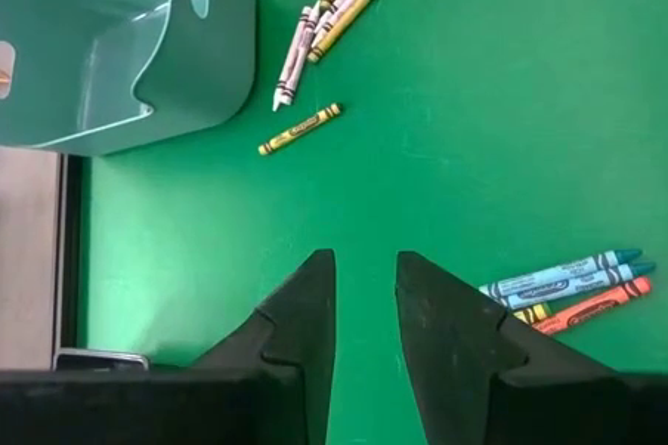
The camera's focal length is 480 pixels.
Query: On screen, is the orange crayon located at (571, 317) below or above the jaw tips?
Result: below
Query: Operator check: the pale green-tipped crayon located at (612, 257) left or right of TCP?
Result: right
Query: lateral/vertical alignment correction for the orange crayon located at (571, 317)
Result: right 0.127 m / down 0.103 m
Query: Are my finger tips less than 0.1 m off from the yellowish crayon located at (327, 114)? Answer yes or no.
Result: no
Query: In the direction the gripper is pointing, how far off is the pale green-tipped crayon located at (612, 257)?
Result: approx. 0.137 m
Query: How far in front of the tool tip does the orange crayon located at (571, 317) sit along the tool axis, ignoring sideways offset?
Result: approx. 0.128 m
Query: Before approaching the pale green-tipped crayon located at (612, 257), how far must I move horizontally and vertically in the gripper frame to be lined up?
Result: right 0.148 m / down 0.070 m
